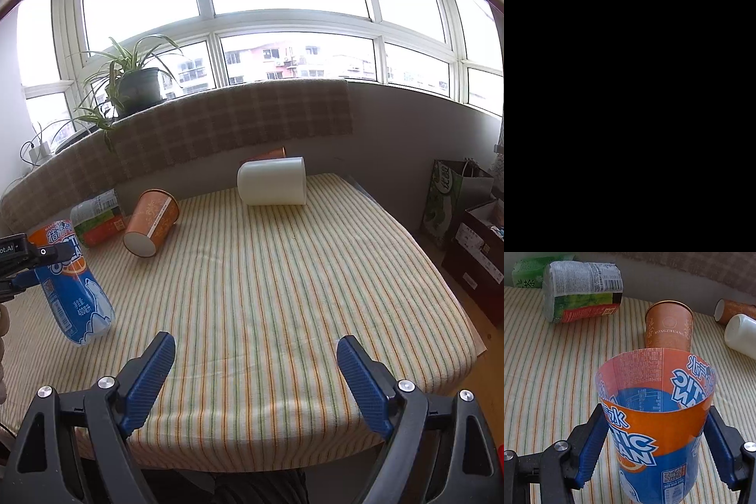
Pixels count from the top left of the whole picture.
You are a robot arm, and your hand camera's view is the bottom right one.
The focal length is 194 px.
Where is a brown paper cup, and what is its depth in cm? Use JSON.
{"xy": [669, 329], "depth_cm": 23.4}
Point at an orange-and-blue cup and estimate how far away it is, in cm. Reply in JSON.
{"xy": [657, 437], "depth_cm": 8.6}
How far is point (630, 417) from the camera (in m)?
0.085
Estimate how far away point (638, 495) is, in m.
0.107
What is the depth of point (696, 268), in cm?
36.1
